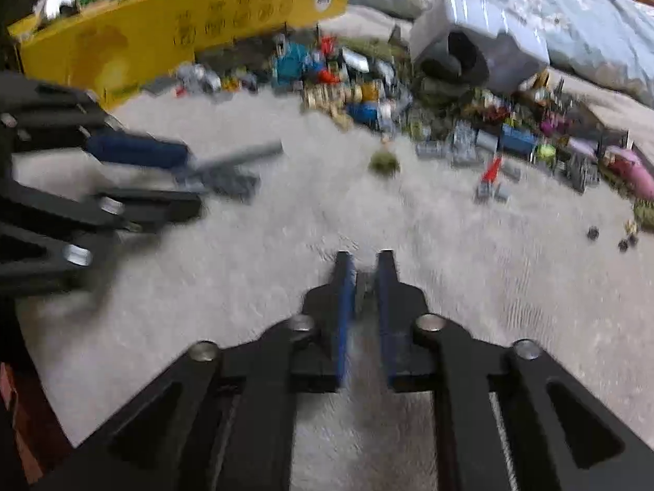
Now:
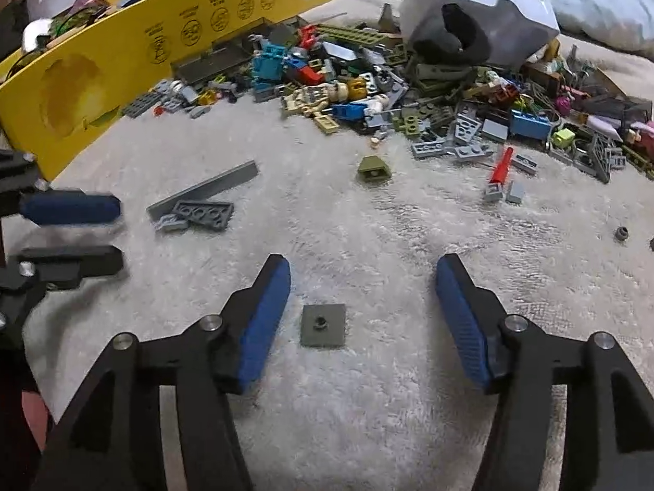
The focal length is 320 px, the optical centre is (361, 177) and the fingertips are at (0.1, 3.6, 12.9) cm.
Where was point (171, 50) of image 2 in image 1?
[194, 39]
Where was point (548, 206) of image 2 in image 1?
[529, 207]
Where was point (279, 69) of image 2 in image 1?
[300, 68]
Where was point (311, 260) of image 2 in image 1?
[329, 232]
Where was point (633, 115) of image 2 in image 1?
[609, 142]
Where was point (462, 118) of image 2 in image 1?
[459, 129]
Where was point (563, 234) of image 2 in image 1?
[542, 230]
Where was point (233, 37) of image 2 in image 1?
[252, 35]
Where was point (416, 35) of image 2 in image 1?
[423, 55]
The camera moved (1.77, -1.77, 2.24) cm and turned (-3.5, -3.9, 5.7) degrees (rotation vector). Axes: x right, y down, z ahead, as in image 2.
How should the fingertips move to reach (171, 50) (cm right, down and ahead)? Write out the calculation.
Same point in image 1: (194, 39)
Lens distortion: too large to triangulate
Depth ≈ 24.4 cm
Right of the camera ≈ -17.9 cm
Down from the camera ≈ -11.8 cm
Offset = (right, down, depth) - fingertips = (-17.9, -11.8, 24.4) - (0.1, 3.6, 12.9) = (-18.0, -15.4, 11.5) cm
Between the fingers? no
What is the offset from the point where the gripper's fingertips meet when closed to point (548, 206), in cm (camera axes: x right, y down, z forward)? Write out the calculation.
Same point in image 1: (529, 207)
Lens distortion: too large to triangulate
Depth ≈ 14.1 cm
Right of the camera ≈ 9.4 cm
Down from the camera ≈ 1.5 cm
Offset = (right, down, depth) - fingertips = (9.4, 1.5, 14.1) - (0.1, 3.6, 12.9) = (9.3, -2.1, 1.2) cm
Between the fingers? no
